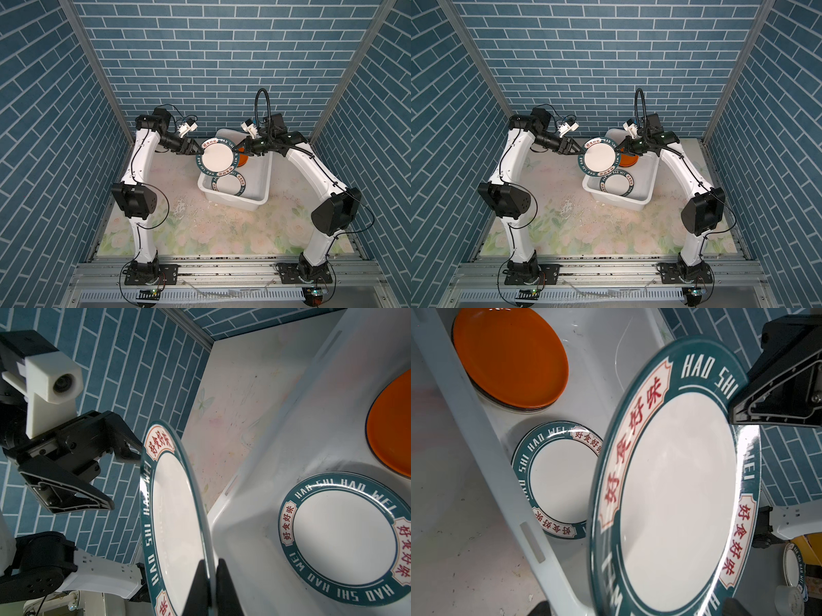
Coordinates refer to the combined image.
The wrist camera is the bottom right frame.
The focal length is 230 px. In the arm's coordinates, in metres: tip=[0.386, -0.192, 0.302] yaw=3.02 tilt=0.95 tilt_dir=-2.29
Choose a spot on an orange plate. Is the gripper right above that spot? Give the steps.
Orange plate: at (510, 352)
Spot straight below the gripper: (627, 608)
Offset right in the image ~ -0.031 m
Offset up in the image ~ 0.285 m
Image right, in the arm's axes = (cos(yaw), sin(yaw)) = (cos(3.02), sin(3.02)) = (-0.993, 0.121)
Image up, in the arm's axes = (-sin(yaw), cos(yaw)) = (-0.121, -0.993)
Move = offset right * image right + offset up * image up = -0.031 * (-0.993, 0.121) + 0.285 * (-0.121, -0.993) = (-0.004, -0.287) m
Goal = tip + move = (0.386, -0.192) + (-0.004, -0.287) = (0.382, -0.479) m
Length of the move = sqrt((-0.004)**2 + (-0.287)**2) = 0.287 m
Lined up (within 0.02 m)? 0.287 >= 0.02, so no
